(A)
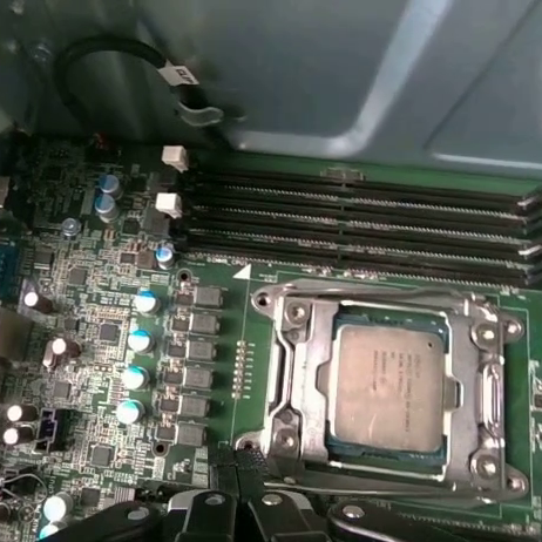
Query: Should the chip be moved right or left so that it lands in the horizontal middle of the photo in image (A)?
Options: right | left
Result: left
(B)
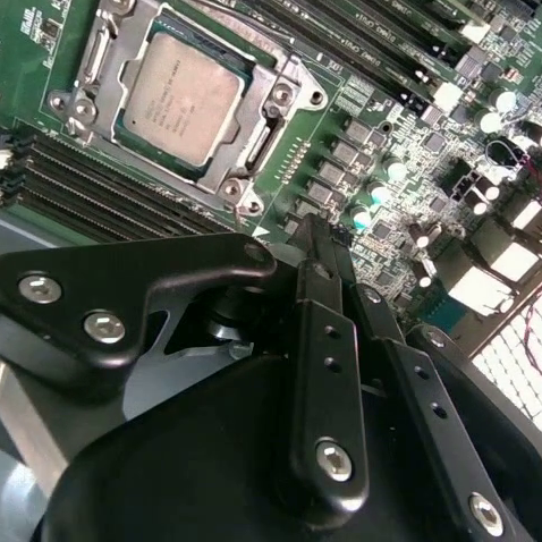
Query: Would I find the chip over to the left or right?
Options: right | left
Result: left
